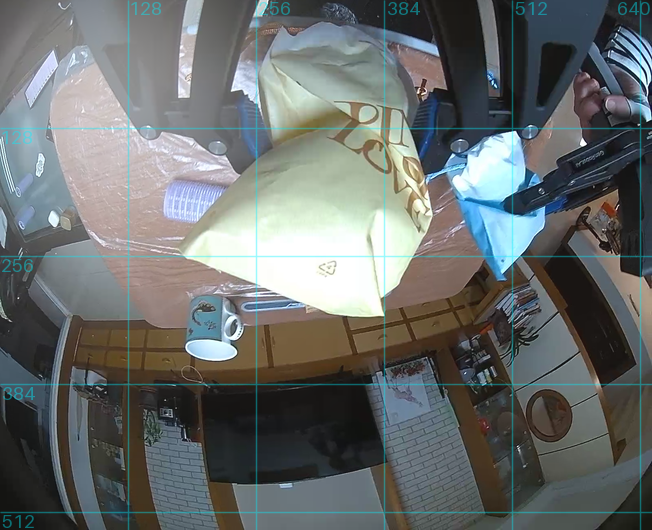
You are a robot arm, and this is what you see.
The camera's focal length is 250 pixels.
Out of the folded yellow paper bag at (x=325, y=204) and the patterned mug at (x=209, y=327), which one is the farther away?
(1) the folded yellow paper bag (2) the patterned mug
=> (2) the patterned mug
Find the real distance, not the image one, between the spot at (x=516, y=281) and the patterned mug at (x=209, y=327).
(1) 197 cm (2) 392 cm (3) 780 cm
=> (1) 197 cm
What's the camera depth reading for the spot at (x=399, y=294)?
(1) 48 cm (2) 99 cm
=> (1) 48 cm
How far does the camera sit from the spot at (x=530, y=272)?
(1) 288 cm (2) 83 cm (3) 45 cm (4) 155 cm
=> (4) 155 cm
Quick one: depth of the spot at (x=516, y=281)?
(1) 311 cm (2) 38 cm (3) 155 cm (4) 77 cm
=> (3) 155 cm
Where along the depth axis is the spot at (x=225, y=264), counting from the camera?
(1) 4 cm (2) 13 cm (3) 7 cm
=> (3) 7 cm
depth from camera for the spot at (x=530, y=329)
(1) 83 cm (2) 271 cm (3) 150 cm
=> (3) 150 cm
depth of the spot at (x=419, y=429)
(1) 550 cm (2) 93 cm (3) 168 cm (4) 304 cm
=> (3) 168 cm
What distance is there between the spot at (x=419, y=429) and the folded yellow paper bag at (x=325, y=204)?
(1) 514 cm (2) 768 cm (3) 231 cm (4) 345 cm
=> (3) 231 cm
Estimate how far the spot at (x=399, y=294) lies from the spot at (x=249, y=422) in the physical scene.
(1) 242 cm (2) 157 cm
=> (2) 157 cm
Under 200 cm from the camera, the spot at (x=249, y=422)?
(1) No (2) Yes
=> (2) Yes
